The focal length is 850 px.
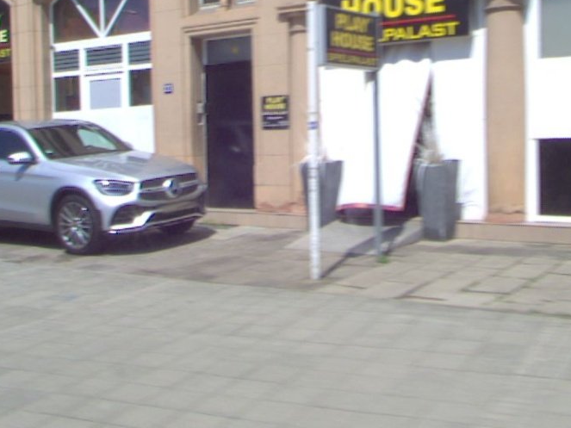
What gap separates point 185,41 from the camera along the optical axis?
12.6 metres

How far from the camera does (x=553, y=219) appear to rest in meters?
9.65

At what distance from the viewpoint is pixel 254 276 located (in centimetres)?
851

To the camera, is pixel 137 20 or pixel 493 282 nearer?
pixel 493 282

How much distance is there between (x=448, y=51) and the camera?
1026 cm

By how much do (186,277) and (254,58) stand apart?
4199 millimetres

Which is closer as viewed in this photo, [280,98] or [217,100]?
[280,98]

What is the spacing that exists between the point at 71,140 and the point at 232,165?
2.40m

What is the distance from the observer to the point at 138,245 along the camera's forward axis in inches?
427

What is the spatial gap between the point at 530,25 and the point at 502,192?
1.88 m

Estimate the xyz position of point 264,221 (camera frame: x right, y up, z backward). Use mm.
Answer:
(-283, -101, -11786)

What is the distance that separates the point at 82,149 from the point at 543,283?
735 cm

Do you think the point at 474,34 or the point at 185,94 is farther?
the point at 185,94

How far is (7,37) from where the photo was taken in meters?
15.6

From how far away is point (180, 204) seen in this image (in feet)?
34.7

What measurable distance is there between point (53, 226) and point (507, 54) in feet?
19.0

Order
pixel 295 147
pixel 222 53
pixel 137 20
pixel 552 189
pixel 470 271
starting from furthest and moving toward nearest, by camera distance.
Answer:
1. pixel 137 20
2. pixel 222 53
3. pixel 295 147
4. pixel 552 189
5. pixel 470 271

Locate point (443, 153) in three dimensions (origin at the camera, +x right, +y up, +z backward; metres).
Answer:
(1.85, 0.69, -9.84)

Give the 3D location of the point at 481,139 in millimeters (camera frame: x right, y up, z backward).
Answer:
(2354, 861, -10102)

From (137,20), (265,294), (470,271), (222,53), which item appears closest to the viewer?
(265,294)

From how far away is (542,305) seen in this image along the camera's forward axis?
6676 mm

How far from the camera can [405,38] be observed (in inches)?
406

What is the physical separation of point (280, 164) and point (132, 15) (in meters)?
4.06
